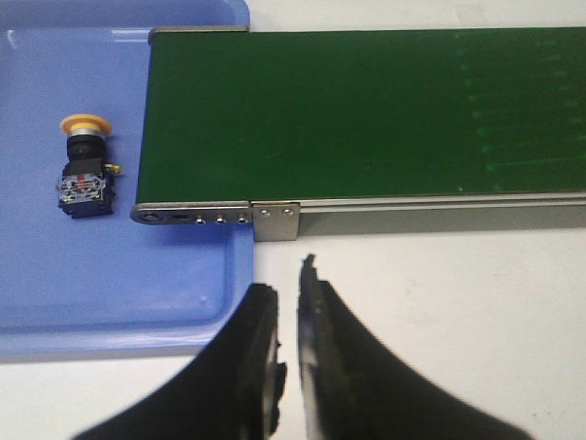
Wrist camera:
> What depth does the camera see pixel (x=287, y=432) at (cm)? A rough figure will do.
32 centimetres
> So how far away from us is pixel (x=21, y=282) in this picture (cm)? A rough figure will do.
36 centimetres
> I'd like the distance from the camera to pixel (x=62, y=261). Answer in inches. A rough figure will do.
14 inches
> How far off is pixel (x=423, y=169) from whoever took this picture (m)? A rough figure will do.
0.33 metres
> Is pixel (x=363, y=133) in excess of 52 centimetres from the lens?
No
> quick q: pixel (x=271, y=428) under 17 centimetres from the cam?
Yes
